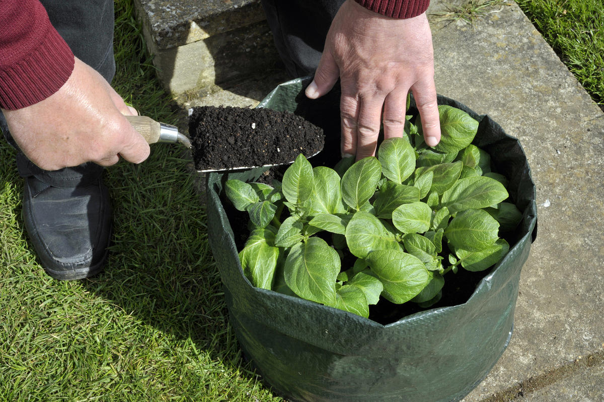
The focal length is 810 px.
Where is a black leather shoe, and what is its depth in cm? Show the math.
Location: (66, 218)
Opposite edges: (21, 154), (84, 277)
Span in the image = √((84 - 21)² + (277 - 154)²) = 138 px
Actual span ≈ 21.6 cm
Distance = focal length · actual span / span in the image = 810 · 21.6 / 138 = 126.8 cm
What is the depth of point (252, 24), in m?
1.374
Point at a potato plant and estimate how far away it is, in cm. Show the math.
Location: (377, 221)
Opposite edges: (239, 253), (505, 192)
Span in the image = √((505 - 239)² + (253 - 192)²) = 273 px
Actual span ≈ 31.9 cm
Distance = focal length · actual span / span in the image = 810 · 31.9 / 273 = 94.6 cm
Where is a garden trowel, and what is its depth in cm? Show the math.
Location: (174, 135)
Opposite edges: (126, 117), (314, 155)
Span in the image = √((314 - 126)² + (155 - 117)²) = 192 px
Actual span ≈ 24.7 cm
Distance = focal length · actual span / span in the image = 810 · 24.7 / 192 = 104.2 cm
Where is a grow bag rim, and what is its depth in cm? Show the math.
Location: (416, 315)
Opposite edges: (229, 223), (534, 233)
Span in the image = √((534 - 229)² + (233 - 223)²) = 305 px
Actual span ≈ 33.5 cm
Distance = focal length · actual span / span in the image = 810 · 33.5 / 305 = 89.0 cm
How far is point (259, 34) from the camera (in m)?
1.393
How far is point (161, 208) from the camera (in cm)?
130.3
